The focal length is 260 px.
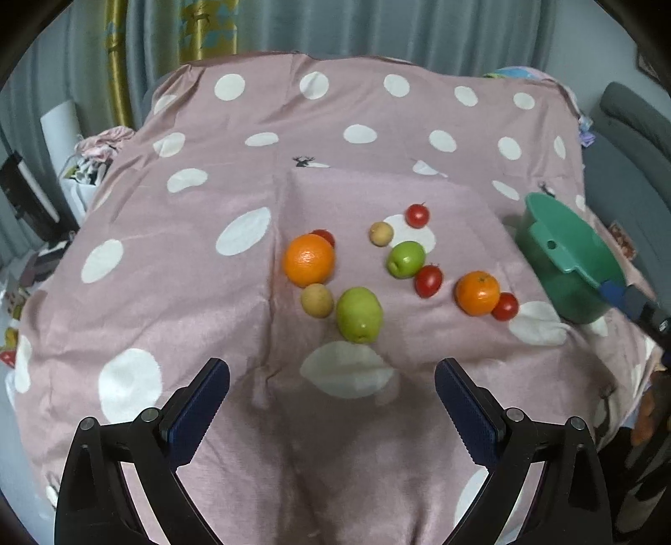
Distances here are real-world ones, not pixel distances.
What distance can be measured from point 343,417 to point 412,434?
0.148 feet

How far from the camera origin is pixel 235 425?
131 mm

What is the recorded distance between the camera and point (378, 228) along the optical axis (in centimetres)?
26.8

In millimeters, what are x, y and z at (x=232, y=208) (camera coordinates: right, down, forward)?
(-124, -96, 289)

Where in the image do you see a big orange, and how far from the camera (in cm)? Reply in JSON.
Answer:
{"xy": [309, 260], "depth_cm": 20.9}

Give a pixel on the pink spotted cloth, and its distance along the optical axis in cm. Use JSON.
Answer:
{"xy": [176, 268], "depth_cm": 23.0}

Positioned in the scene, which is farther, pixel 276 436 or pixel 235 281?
pixel 235 281

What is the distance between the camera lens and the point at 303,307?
212mm

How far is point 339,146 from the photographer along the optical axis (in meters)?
0.448

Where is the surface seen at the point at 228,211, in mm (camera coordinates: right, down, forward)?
(-127, -90, 287)

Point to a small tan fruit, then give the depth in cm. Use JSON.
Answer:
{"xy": [317, 300], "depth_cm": 20.6}

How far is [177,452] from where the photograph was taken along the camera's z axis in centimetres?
5.6

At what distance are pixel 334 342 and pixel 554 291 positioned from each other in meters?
0.253

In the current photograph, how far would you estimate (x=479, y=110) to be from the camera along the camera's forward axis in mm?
484

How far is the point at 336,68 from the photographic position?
1.443 feet

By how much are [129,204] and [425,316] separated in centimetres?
43.4

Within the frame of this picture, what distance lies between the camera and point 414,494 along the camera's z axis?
0.392 ft

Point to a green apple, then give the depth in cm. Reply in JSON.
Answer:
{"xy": [405, 259], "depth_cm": 23.3}

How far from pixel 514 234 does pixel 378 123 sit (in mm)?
380

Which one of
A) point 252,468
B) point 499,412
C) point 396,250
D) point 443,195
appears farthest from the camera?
point 443,195

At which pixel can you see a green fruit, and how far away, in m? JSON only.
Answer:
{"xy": [360, 315], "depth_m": 0.186}

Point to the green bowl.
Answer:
(575, 255)

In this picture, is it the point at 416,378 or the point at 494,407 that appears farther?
the point at 416,378
